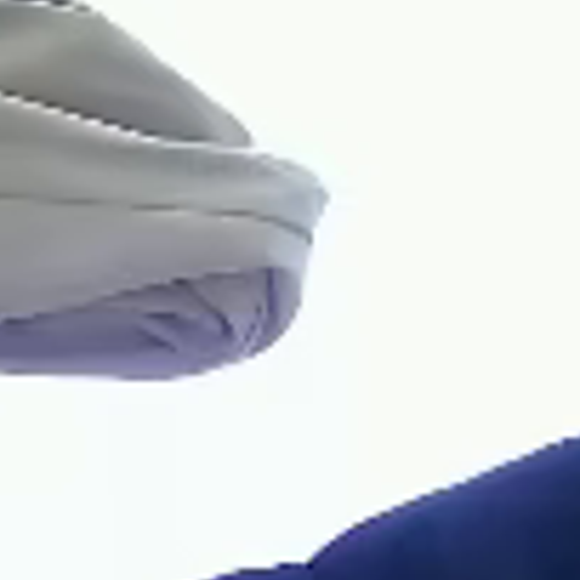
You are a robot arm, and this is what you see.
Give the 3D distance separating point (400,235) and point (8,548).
About 18.6 cm apart.
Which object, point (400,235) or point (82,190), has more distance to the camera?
Point (400,235).
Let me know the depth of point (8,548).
The camera is 45.1 cm from point (8,548).
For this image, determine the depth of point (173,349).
Point (173,349) sits about 48.1 cm away.
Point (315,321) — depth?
Around 50.3 cm.
